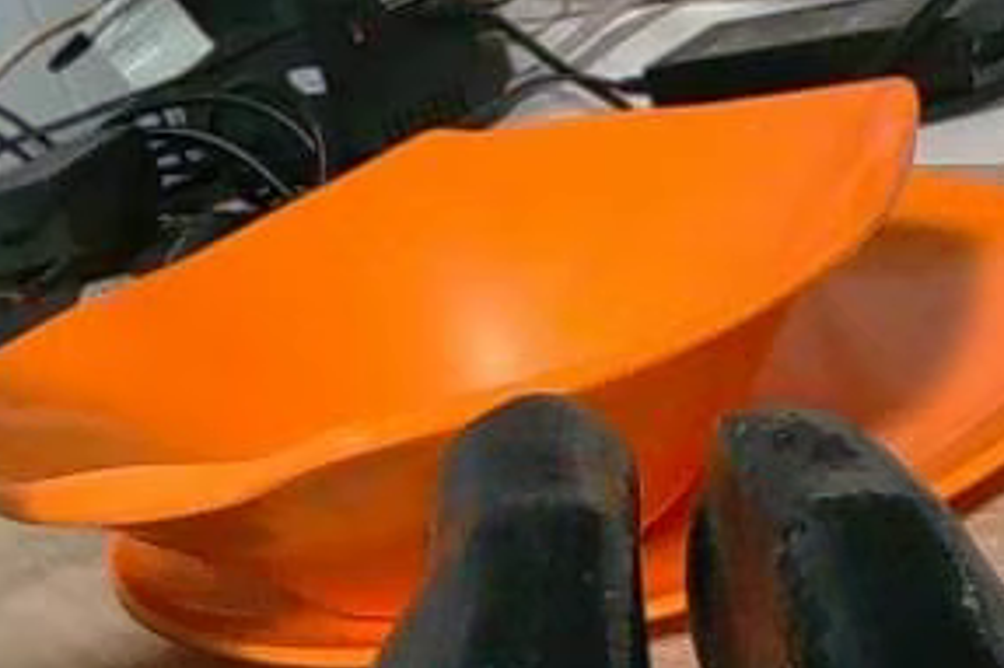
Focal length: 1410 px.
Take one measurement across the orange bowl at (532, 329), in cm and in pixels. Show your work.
Actual span ~ 14.5 cm
Edge pixels: (18, 517), (892, 198)
Span in pixels = sqrt((892 - 18)**2 + (517 - 198)**2) = 930 px
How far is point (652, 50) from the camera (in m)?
0.60
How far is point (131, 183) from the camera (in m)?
0.55
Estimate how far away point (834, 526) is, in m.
0.08
